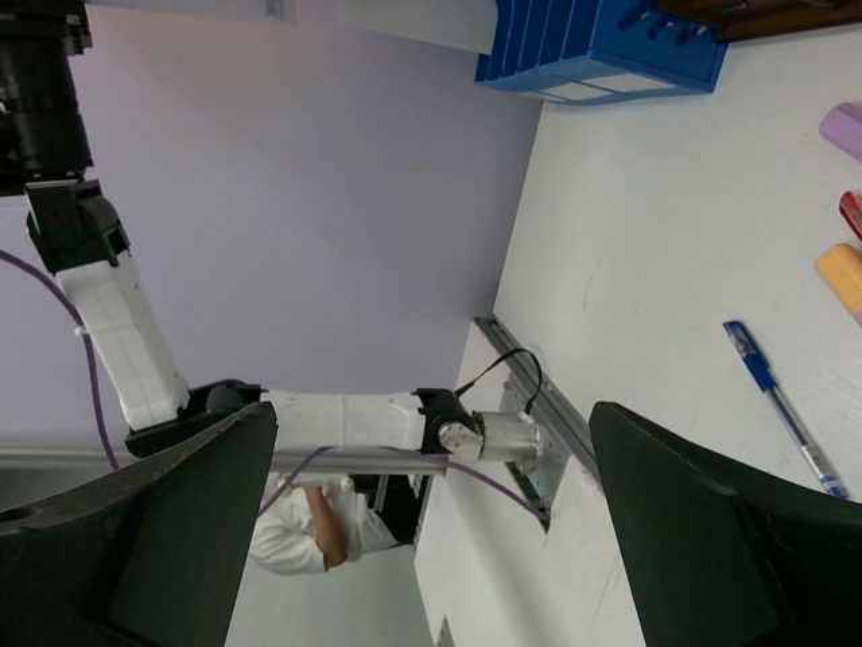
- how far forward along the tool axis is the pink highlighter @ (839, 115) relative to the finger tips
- 24.0 cm or so.
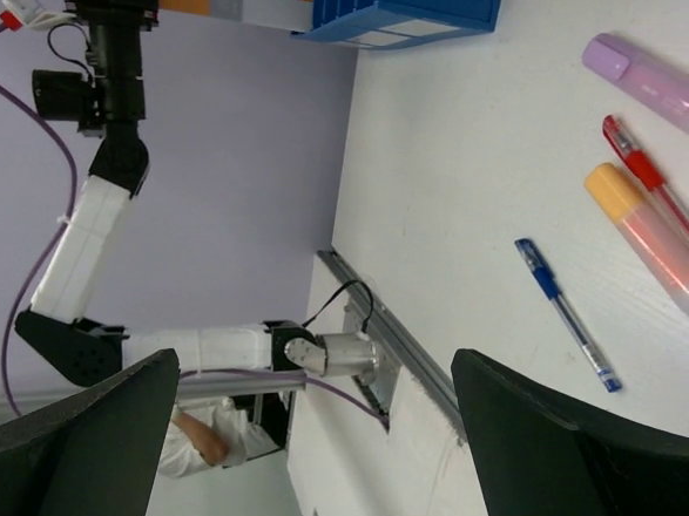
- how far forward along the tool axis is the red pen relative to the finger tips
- 20.3 cm or so.
